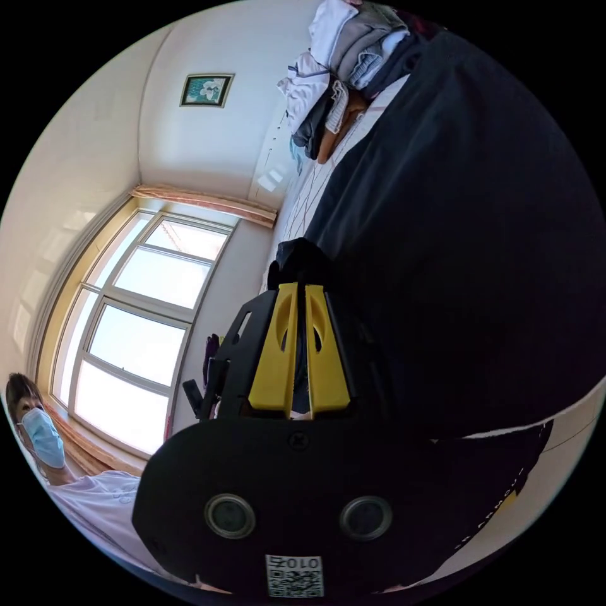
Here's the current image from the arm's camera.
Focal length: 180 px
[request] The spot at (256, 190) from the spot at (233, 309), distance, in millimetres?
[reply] 1804
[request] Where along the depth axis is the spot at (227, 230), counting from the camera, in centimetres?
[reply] 241.9
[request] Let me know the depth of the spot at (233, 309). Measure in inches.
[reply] 76.2
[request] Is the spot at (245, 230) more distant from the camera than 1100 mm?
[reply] Yep.
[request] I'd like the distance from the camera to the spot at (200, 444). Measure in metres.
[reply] 0.041
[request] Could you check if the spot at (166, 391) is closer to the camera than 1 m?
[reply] Nope.
